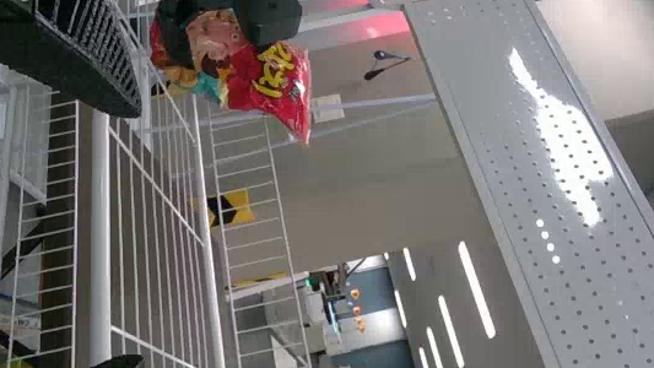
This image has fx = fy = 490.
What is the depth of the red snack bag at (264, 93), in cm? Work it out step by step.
Real size: about 10.9 cm
Edges: (227, 93), (309, 93)
Apparent size = 309 - 227 = 82 px
Depth = focal length * real size / apparent size = 490 * 10.9 / 82 = 65.1 cm
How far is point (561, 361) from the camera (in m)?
0.510
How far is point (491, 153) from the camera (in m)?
0.621
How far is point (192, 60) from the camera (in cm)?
56.6
